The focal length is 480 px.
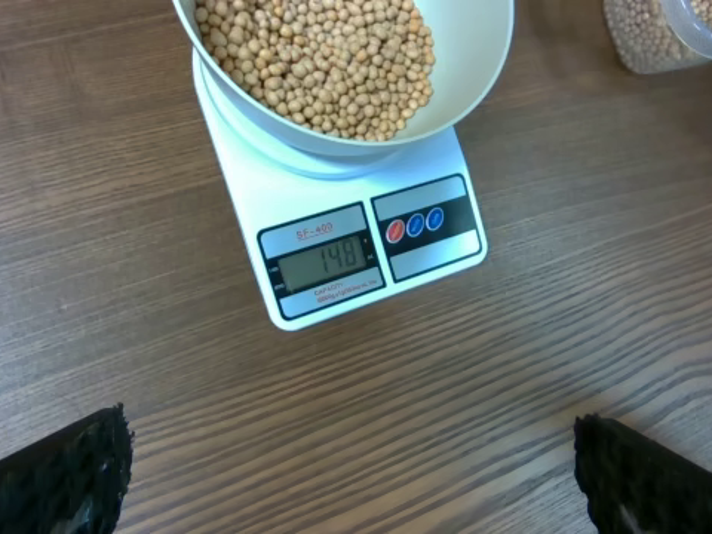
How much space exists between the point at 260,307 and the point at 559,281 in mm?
218

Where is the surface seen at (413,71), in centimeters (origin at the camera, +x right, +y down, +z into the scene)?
(3.4, -11.5, 28.4)

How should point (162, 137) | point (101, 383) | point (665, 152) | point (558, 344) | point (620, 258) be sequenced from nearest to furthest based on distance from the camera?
point (101, 383) → point (162, 137) → point (558, 344) → point (620, 258) → point (665, 152)

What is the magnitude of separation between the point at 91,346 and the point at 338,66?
208mm

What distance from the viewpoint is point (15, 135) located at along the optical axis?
0.889 ft

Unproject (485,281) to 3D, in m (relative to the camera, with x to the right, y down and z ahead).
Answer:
(0.091, 0.010, 0.337)

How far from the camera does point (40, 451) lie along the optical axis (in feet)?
0.241

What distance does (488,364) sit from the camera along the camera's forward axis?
33.1cm

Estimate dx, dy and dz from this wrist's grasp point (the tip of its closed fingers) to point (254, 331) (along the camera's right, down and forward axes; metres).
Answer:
(-0.062, 0.005, 0.198)

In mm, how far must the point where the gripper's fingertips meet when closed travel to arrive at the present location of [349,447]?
220

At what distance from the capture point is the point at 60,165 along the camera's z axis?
27.5cm

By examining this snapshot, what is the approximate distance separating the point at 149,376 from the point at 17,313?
7.6 cm

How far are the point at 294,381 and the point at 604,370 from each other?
0.232 m

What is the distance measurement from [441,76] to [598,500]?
24.8 centimetres

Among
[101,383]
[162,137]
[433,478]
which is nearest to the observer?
[101,383]

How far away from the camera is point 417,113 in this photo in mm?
282

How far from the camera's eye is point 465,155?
344 millimetres

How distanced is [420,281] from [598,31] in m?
0.269

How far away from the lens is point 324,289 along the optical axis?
0.954 feet

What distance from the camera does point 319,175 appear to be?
28.4 centimetres

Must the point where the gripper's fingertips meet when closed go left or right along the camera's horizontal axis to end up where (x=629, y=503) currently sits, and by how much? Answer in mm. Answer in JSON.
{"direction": "right", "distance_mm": 46}

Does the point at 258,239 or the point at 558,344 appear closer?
the point at 258,239

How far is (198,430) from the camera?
0.915 feet

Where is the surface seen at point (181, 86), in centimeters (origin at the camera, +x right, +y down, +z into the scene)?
(-10.7, -11.1, 29.8)

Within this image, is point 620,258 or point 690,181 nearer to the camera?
point 620,258

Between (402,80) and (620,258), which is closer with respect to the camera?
(402,80)

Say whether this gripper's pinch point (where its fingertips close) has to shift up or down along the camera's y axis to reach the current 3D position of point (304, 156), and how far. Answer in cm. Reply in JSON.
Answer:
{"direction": "up", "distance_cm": 9.6}
